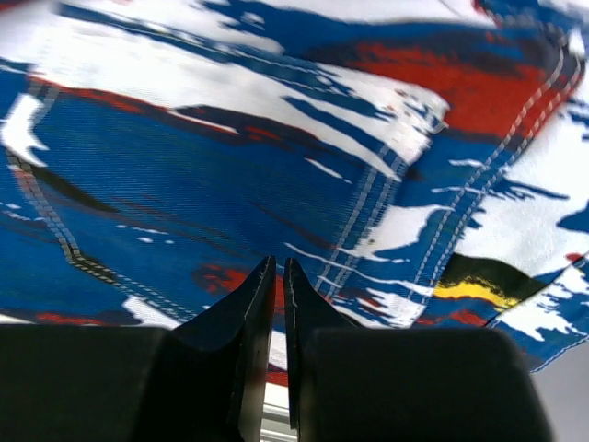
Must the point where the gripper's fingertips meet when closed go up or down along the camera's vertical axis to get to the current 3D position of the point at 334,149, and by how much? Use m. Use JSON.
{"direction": "up", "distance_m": 0.046}

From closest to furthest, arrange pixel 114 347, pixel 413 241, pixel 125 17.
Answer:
pixel 114 347 < pixel 125 17 < pixel 413 241

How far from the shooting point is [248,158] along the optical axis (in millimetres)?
145

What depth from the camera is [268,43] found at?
11.9cm

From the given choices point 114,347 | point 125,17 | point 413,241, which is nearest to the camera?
point 114,347

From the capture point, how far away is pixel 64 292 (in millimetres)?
206

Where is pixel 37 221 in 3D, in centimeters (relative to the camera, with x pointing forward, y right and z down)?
(17.8, -12.9, -0.3)

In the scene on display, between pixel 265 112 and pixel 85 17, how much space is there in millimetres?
68

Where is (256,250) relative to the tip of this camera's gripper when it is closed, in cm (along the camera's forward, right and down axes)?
(2.1, -1.2, -0.5)

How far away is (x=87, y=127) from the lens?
0.482 feet

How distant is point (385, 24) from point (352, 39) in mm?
11

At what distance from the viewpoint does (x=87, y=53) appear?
0.421 feet

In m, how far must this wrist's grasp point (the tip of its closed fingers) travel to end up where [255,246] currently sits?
0.025

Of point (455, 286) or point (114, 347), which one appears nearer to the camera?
point (114, 347)

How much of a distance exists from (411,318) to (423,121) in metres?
0.103

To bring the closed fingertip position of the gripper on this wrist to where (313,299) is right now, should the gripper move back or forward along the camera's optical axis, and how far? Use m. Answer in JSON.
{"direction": "back", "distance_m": 0.051}

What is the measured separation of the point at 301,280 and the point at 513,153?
0.297 feet

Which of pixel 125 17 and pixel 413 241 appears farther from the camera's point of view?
pixel 413 241

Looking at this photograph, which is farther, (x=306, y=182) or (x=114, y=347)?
(x=306, y=182)

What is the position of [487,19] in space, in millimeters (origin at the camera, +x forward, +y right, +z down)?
(108, 58, -63)

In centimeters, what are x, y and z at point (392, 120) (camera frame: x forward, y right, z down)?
(12.9, 3.5, -3.8)

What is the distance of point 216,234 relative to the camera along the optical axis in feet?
0.552

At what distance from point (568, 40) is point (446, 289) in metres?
0.108

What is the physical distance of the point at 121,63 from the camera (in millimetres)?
129

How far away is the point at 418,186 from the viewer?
0.143 meters

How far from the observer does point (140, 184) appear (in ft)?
0.520

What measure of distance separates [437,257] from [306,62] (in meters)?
0.101
